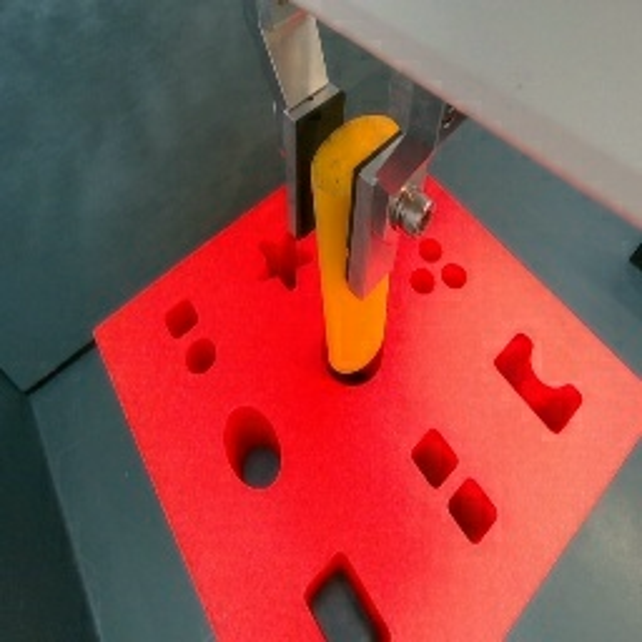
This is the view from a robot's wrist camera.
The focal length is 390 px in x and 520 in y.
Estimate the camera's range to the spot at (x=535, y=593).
216 mm
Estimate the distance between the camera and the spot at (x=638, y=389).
208 mm
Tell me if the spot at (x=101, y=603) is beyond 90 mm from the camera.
yes
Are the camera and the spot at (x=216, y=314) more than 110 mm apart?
yes
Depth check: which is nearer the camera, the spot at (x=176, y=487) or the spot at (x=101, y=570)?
the spot at (x=176, y=487)
